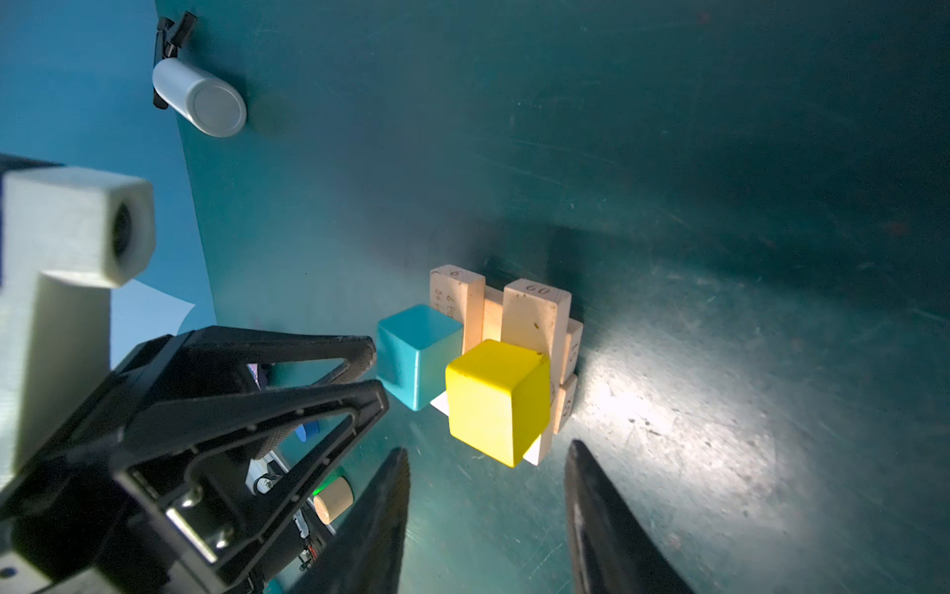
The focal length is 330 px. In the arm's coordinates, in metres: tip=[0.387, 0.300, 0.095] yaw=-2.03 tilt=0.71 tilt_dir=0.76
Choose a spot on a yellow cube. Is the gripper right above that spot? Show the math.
Yellow cube: pixel (499, 378)
Spot straight below the gripper: (534, 401)
Offset right in the image ≈ -0.010 m
Offset up in the image ≈ 0.009 m
Image right, in the arm's axes = (cos(yaw), sin(yaw)) = (cos(-2.03), sin(-2.03)) = (-0.443, -0.896)
Image up, in the arm's axes = (-sin(yaw), cos(yaw)) = (0.896, -0.443)
Move = offset right * image right + offset up * image up = -0.010 * (-0.443, -0.896) + 0.009 * (0.896, -0.443) = (0.012, 0.005) m
Target = tip + move = (0.387, 0.300) + (0.012, 0.005) = (0.399, 0.305) m
Length of the move = sqrt(0.012^2 + 0.005^2) = 0.013 m
Lined up (within 0.02 m)? 0.013 < 0.02, so yes
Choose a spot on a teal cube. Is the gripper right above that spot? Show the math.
Teal cube: pixel (420, 337)
Spot straight below the gripper: (534, 401)
Offset right in the image ≈ -0.054 m
Offset up in the image ≈ 0.011 m
Image right, in the arm's axes = (cos(yaw), sin(yaw)) = (cos(-2.03), sin(-2.03)) = (-0.443, -0.896)
Image up, in the arm's axes = (-sin(yaw), cos(yaw)) = (0.896, -0.443)
Move = offset right * image right + offset up * image up = -0.054 * (-0.443, -0.896) + 0.011 * (0.896, -0.443) = (0.034, 0.044) m
Target = tip + move = (0.387, 0.300) + (0.034, 0.044) = (0.421, 0.344) m
Length of the move = sqrt(0.034^2 + 0.044^2) = 0.056 m
Lined up (within 0.02 m)? 0.056 >= 0.02, so no
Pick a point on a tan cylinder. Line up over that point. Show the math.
Tan cylinder: pixel (331, 502)
Spot straight below the gripper: (534, 401)
Offset right in the image ≈ -0.242 m
Offset up in the image ≈ -0.226 m
Image right, in the arm's axes = (cos(yaw), sin(yaw)) = (cos(-2.03), sin(-2.03)) = (-0.443, -0.896)
Image up, in the arm's axes = (-sin(yaw), cos(yaw)) = (0.896, -0.443)
Move = offset right * image right + offset up * image up = -0.242 * (-0.443, -0.896) + (-0.226) * (0.896, -0.443) = (-0.095, 0.317) m
Target = tip + move = (0.387, 0.300) + (-0.095, 0.317) = (0.292, 0.617) m
Length of the move = sqrt((-0.095)^2 + 0.317^2) = 0.331 m
Lined up before moving (within 0.02 m)? 0.331 >= 0.02, so no
